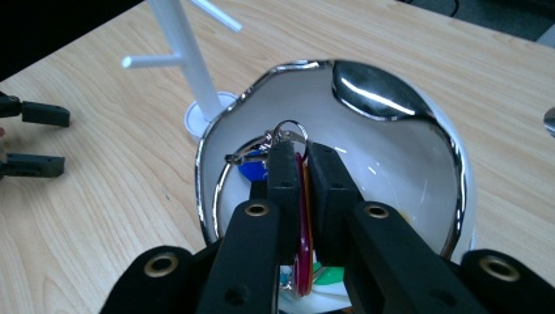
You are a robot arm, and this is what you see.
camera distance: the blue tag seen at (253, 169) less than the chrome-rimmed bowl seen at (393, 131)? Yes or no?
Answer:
No
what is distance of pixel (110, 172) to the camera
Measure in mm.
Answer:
268 millimeters
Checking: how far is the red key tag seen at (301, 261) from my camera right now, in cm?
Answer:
8.6 centimeters
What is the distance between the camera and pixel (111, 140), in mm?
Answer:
291 millimeters
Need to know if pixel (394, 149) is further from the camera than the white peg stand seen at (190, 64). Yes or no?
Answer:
No
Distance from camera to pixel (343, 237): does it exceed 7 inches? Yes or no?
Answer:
No
